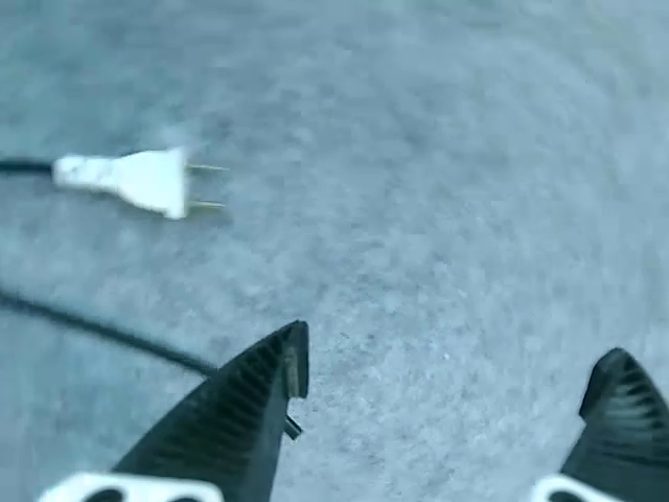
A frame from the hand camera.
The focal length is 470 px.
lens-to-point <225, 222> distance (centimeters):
17.1
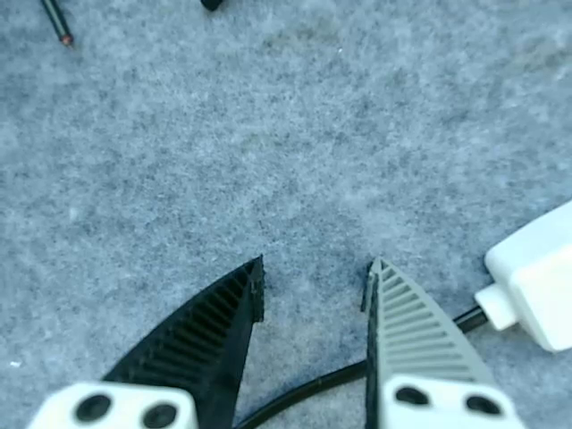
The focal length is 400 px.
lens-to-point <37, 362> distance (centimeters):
13.7
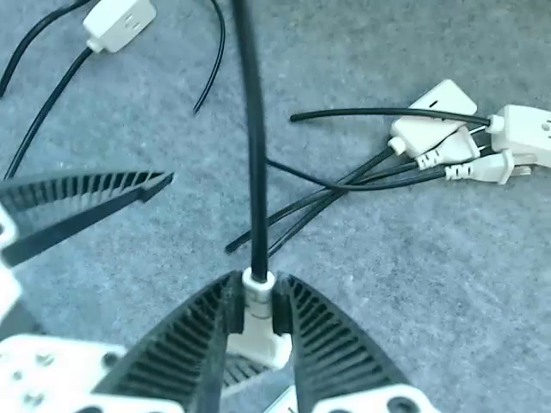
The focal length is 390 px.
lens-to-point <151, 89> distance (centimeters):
29.4
